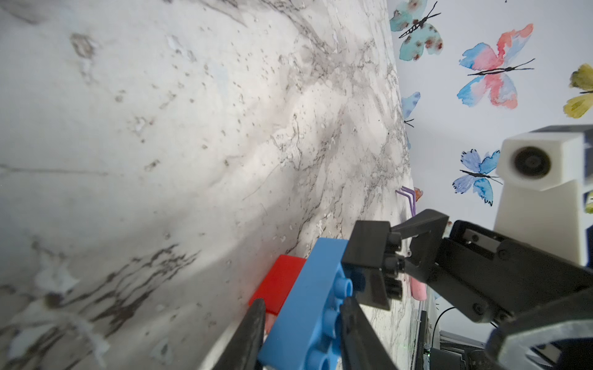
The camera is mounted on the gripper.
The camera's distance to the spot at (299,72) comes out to 15 cm.
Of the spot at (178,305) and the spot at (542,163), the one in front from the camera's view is the spot at (178,305).
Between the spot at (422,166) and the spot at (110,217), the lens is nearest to the spot at (110,217).
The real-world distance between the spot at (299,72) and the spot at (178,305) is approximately 15 cm.
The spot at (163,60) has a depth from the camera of 8 cm.
